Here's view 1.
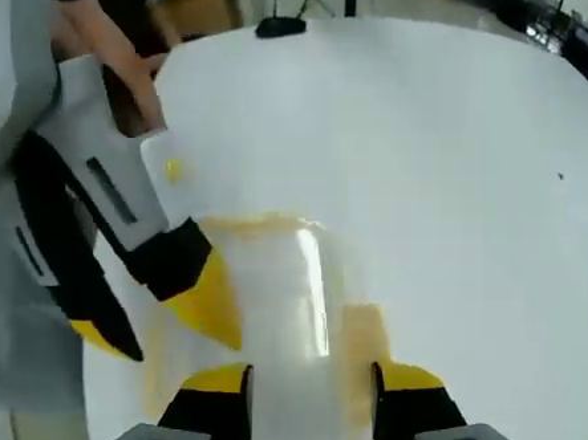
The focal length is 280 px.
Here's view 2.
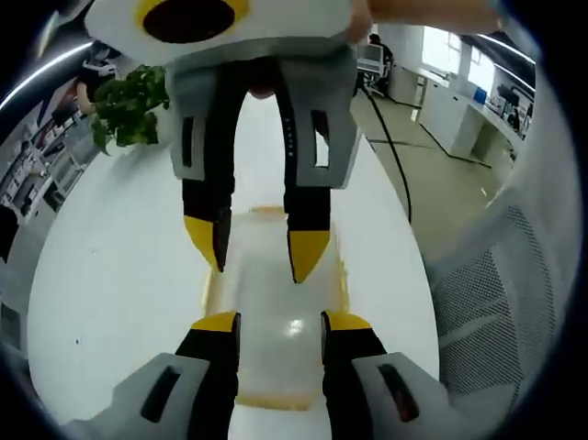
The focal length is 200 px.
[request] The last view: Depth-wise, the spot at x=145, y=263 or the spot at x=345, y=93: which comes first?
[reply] The spot at x=345, y=93.
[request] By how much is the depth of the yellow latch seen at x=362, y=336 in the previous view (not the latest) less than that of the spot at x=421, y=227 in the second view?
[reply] 97.0 cm.
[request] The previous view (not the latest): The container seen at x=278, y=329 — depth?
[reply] About 20.2 cm.
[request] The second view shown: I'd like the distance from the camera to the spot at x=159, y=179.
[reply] About 36.2 cm.
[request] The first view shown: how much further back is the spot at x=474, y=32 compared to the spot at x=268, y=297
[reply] About 27.1 cm.
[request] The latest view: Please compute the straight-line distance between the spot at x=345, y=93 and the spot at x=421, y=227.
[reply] About 143.0 cm.
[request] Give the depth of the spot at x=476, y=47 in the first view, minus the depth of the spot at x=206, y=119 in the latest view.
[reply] 35.5 cm.
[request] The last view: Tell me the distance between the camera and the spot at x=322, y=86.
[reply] About 6.5 cm.
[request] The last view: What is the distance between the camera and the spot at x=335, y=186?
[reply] About 8.8 cm.
